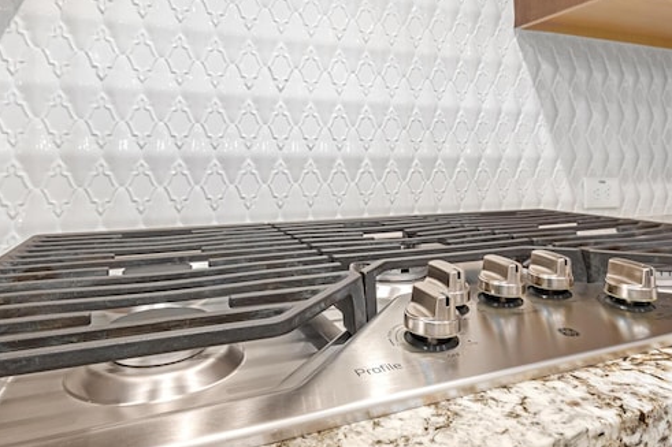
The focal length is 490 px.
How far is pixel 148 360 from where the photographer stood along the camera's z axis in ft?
1.30

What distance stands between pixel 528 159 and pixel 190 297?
3.43 ft

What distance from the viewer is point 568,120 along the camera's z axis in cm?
129

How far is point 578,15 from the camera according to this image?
3.72 ft

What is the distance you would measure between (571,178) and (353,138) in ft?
2.08

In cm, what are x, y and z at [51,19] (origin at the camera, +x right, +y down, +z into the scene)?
(-50, -36, 87)

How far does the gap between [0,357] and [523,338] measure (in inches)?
14.5

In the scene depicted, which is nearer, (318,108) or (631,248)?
(631,248)

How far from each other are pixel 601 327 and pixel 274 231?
0.55m

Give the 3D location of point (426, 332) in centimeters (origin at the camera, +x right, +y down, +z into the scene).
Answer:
(7, 9, 38)

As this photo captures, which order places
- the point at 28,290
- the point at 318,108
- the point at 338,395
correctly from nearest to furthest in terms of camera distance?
the point at 338,395
the point at 28,290
the point at 318,108

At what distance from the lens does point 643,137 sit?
1.39 metres

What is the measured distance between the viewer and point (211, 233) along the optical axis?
2.79 feet

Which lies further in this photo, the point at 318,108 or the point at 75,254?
the point at 318,108

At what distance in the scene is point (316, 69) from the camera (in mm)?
1036

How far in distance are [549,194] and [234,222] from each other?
82 centimetres

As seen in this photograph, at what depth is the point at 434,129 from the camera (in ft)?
3.76

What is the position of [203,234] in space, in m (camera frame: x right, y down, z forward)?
(-0.22, 0.02, 0.84)

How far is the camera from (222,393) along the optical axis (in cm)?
38

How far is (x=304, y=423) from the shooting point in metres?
0.29

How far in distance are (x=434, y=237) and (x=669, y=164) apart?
110 centimetres

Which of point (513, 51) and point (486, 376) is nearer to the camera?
point (486, 376)

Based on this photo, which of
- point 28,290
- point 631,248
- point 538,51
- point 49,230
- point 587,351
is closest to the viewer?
point 587,351
